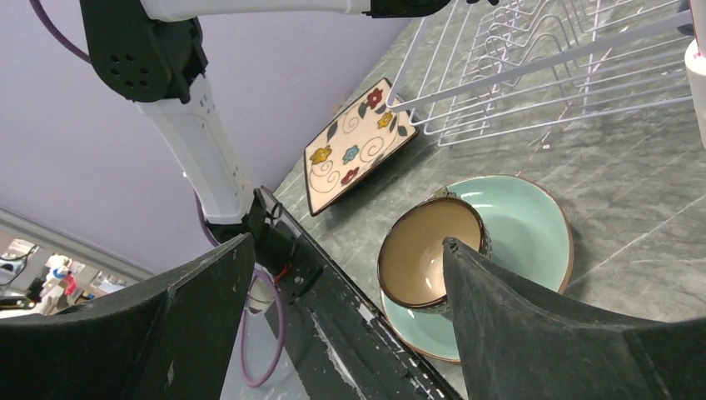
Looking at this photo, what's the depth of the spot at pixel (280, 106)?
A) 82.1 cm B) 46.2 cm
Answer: A) 82.1 cm
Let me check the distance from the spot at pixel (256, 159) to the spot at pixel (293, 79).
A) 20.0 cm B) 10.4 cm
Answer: A) 20.0 cm
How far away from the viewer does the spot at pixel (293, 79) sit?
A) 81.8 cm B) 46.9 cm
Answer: A) 81.8 cm
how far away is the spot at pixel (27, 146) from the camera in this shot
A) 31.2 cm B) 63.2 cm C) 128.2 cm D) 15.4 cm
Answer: B) 63.2 cm
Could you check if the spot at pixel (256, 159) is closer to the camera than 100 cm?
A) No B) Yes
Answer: B) Yes
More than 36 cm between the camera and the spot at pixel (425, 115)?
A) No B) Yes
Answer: B) Yes
